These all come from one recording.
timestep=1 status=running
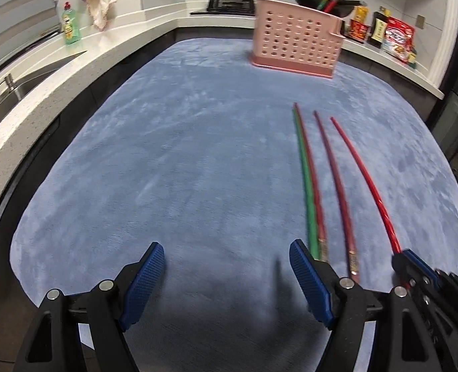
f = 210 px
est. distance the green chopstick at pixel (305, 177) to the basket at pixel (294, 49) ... 29.8 cm
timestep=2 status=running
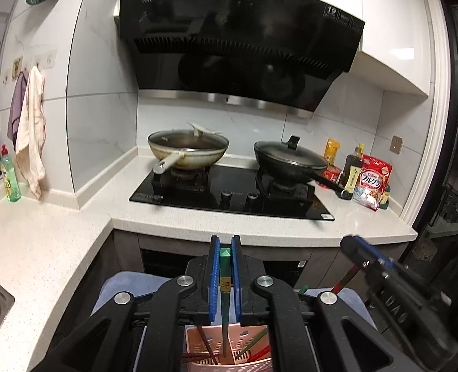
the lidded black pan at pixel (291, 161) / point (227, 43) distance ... 51.8 cm
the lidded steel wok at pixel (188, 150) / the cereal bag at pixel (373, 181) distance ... 89.9 cm
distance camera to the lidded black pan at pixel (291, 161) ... 70.9 cm
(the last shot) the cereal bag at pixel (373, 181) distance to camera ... 85.9 cm
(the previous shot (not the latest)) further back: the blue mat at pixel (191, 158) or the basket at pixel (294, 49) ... the basket
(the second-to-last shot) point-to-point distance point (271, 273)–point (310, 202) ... 7.2 cm
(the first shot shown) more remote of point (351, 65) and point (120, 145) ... point (351, 65)
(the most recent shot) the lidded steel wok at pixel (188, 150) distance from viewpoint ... 67.6 cm
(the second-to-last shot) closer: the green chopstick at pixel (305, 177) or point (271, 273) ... point (271, 273)
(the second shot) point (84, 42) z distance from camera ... 38.4 cm
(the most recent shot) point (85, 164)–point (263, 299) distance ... 72.4 cm
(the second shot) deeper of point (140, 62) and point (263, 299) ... point (140, 62)
